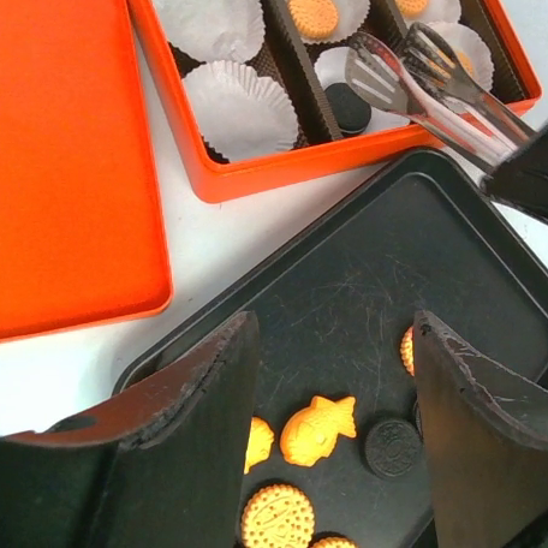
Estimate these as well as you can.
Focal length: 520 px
Q1. If the image were flipped top to bottom before planning, on which side, right or left, would the tray at (414, 248) appear?
A1. right

Q2. If the goal is to get the tray at (414, 248) nearer the photo's vertical midline, should I tap its left or right side?
A2. right

